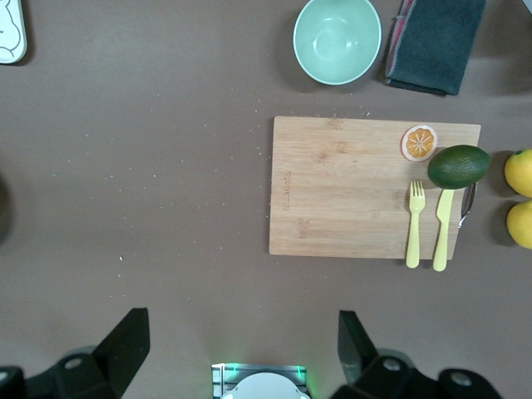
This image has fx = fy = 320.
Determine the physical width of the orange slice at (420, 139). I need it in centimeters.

5.5 cm

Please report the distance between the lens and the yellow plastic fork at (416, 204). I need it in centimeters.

52.8 cm

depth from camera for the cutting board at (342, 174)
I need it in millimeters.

527 mm

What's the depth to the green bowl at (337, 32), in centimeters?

46.8 cm

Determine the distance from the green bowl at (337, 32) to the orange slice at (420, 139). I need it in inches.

8.2 in

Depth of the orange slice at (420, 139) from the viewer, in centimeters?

50.5 cm

